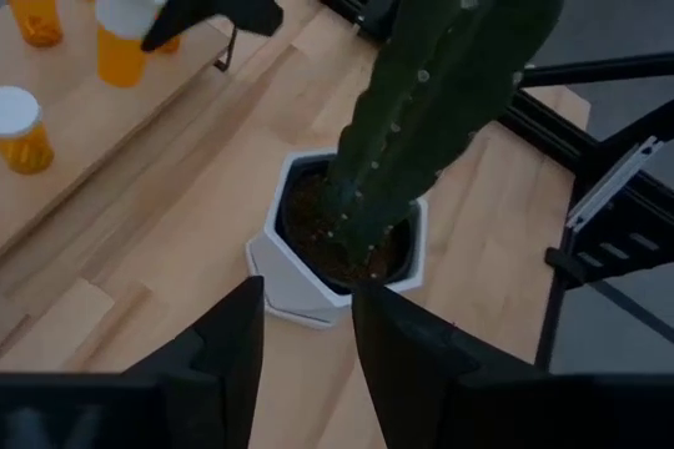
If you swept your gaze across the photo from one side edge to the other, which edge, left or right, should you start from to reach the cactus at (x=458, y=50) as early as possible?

right

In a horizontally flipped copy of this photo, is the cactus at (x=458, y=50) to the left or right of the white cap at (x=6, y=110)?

left

